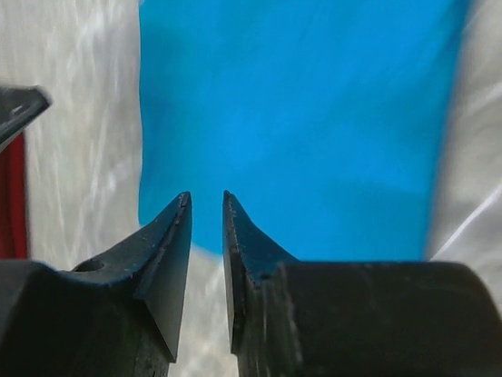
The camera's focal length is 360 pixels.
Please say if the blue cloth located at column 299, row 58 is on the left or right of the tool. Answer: From what I can see, right.
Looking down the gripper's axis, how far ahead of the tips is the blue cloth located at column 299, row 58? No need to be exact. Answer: Approx. 11 centimeters.
